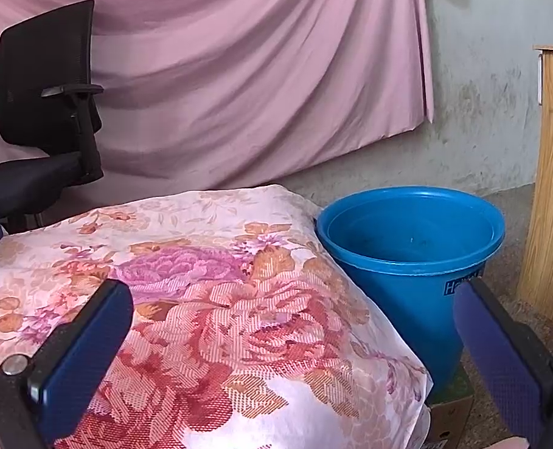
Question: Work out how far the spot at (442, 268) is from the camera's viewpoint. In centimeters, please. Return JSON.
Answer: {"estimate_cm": 37.3}

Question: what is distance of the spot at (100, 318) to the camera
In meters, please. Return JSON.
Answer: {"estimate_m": 0.091}

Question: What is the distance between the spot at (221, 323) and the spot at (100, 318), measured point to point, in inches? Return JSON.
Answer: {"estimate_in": 6.4}

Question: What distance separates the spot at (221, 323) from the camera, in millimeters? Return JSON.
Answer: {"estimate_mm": 247}

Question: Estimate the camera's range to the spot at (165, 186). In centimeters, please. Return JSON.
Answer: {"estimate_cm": 127.3}

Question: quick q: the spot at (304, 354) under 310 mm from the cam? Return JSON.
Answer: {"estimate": true}

